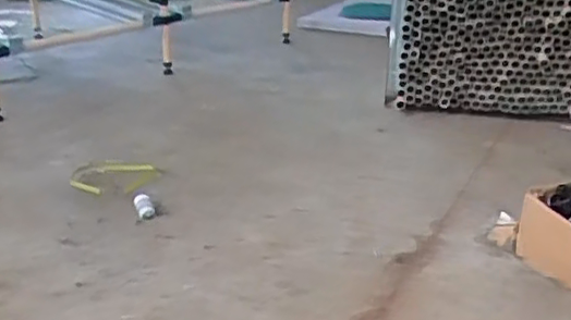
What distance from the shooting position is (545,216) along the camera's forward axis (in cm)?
117.5

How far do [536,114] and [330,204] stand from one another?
2.664ft

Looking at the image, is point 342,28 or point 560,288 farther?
point 342,28

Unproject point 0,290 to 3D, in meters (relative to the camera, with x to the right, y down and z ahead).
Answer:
(-0.480, 0.221, 1.164)

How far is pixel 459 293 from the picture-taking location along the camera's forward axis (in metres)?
1.16

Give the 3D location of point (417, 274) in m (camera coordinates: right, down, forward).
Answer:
(0.243, 0.211, 1.228)

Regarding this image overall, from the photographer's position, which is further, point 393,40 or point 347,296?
point 393,40

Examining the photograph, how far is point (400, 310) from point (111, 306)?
0.48 metres

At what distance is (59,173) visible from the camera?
1583 millimetres

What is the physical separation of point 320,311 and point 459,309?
23.4cm

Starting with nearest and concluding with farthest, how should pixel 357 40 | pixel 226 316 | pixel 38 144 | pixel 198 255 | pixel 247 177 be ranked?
pixel 226 316, pixel 198 255, pixel 247 177, pixel 38 144, pixel 357 40

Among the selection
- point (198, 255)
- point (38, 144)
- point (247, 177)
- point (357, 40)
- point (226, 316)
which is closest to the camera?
point (226, 316)

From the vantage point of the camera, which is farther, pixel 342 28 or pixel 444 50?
pixel 342 28

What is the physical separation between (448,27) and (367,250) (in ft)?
2.75

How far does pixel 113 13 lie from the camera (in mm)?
2289

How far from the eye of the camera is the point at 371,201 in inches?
57.27

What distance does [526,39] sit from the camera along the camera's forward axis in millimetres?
1911

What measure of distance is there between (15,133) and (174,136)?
42.6 centimetres

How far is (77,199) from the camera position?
1.44 meters

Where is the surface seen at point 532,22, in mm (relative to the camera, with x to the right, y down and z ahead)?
(692, -386, 1893)

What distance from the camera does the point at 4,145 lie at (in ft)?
5.82

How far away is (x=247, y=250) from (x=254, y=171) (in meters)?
0.39

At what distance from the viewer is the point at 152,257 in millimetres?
1287
